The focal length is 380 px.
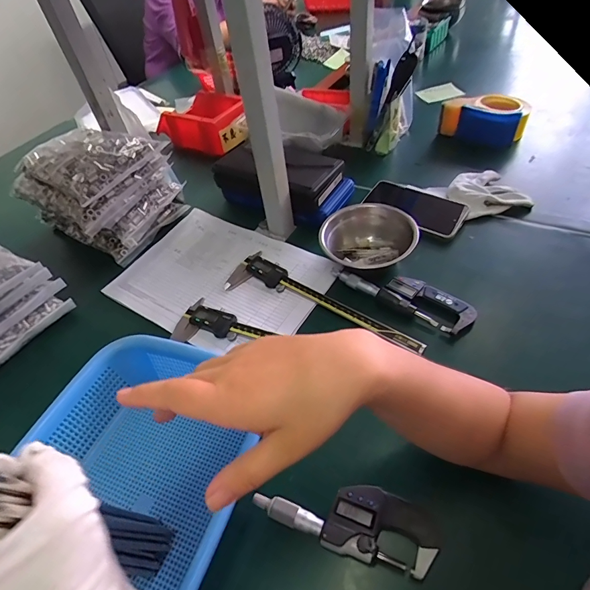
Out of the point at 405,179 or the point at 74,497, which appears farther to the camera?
the point at 405,179

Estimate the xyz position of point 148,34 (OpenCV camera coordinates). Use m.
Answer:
(-0.473, -0.841, 1.240)

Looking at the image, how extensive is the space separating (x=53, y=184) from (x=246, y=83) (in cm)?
32.0

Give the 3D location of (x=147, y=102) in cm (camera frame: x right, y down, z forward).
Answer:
(-36.1, -47.1, 94.2)

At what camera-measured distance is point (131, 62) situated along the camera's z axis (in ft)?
4.433

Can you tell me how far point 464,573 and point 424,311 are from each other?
0.267m

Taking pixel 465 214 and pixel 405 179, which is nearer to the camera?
pixel 465 214

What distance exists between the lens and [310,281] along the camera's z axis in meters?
0.532

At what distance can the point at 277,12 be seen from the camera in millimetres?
808

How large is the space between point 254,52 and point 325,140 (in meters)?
0.264

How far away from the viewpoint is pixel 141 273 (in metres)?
0.583

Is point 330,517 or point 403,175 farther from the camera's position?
point 403,175

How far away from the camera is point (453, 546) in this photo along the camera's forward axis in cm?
38.3

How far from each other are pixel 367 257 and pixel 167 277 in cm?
29.5

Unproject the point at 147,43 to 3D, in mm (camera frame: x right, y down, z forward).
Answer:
(-496, -842, 1288)

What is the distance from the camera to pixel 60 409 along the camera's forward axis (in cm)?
37.6

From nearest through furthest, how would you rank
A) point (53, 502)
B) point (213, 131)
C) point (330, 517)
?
1. point (53, 502)
2. point (330, 517)
3. point (213, 131)

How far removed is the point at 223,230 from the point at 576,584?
1.935ft

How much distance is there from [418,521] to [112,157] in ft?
1.864

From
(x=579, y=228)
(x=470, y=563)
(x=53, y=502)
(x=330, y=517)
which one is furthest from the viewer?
(x=579, y=228)

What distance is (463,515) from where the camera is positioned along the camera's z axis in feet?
1.274

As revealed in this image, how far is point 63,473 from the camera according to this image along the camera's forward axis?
0.673ft

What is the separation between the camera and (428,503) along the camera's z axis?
1.294 feet
